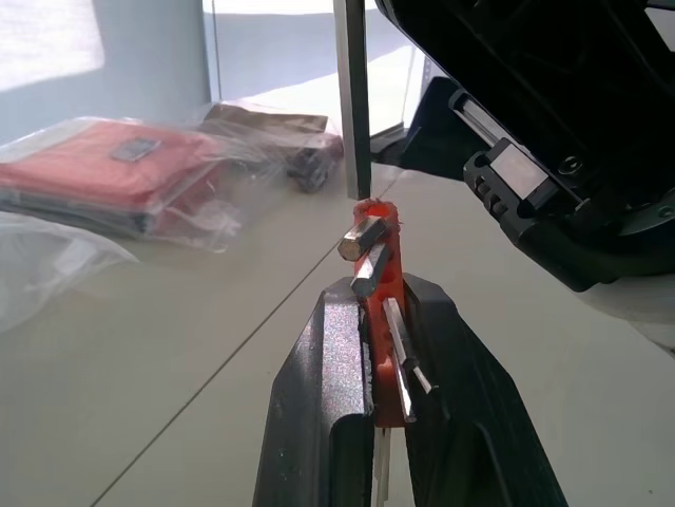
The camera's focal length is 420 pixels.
camera proximity the spot at pixel <11, 312> vs the spot at pixel <634, 218>: The spot at pixel <634, 218>.
distance camera to the spot at pixel <91, 260>: 33.6 cm.
the spot at pixel <591, 245> camera distance: 9.5 cm.
camera range to the spot at pixel <119, 145>: 49.4 cm.
depth reading for the spot at pixel <233, 368>: 30.5 cm.
the spot at pixel <591, 245> to the spot at pixel <199, 416> dist: 25.1 cm.
the spot at pixel <199, 416> distance from viewpoint: 26.8 cm.
